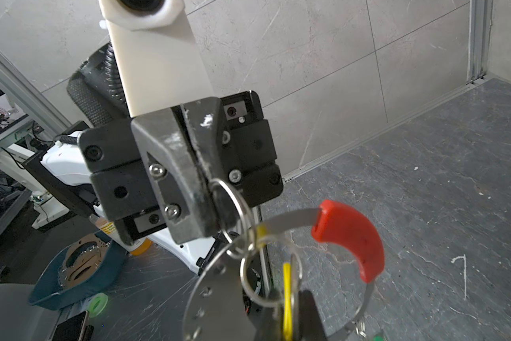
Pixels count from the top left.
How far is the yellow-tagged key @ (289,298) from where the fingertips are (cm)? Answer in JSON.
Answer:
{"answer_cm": 1.4}
